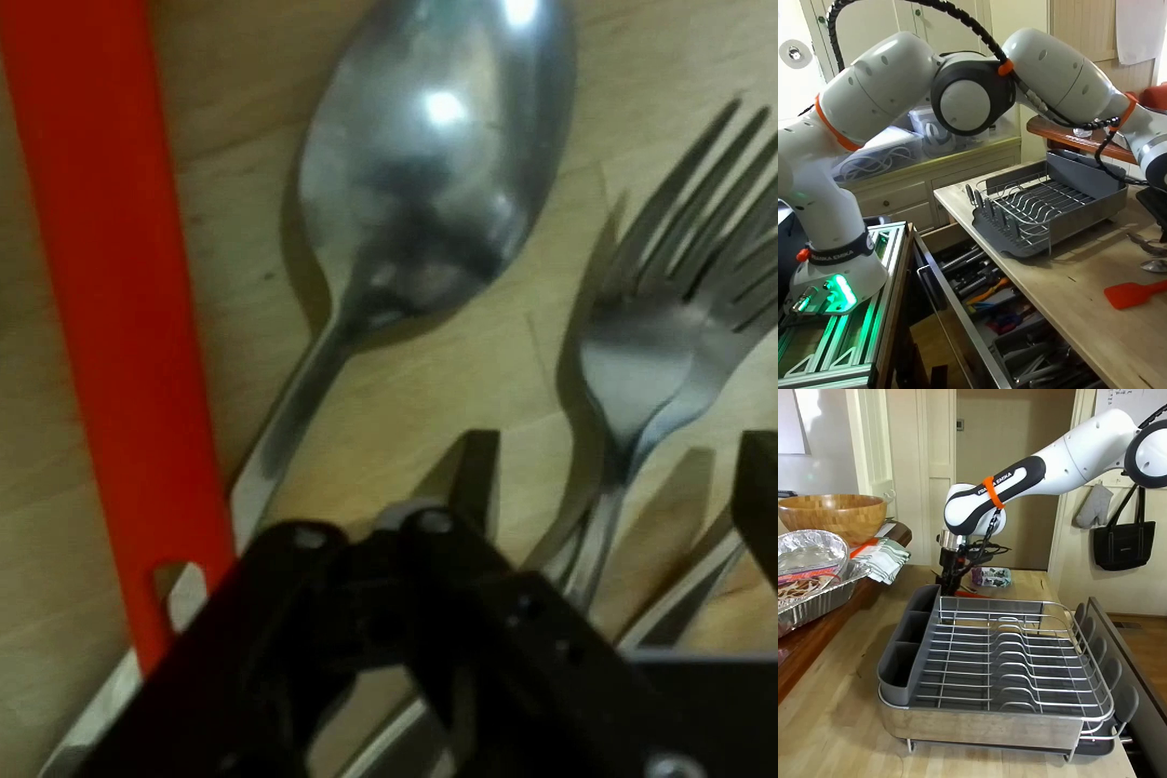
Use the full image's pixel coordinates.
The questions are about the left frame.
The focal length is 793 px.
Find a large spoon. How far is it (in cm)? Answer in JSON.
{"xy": [433, 163], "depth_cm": 12.9}
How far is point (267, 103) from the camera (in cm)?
12.9
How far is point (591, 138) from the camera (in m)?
0.15
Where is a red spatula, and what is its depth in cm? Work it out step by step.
Pixel: (108, 271)
Edges: (65, 338), (194, 312)
Size in the image = sqrt((194 - 65)^2 + (338 - 312)^2) = 132 px
Actual size: about 2.0 cm
Depth = focal length * actual size / size in the image = 793 * 2.0 / 132 = 12.0 cm
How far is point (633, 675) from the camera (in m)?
0.08
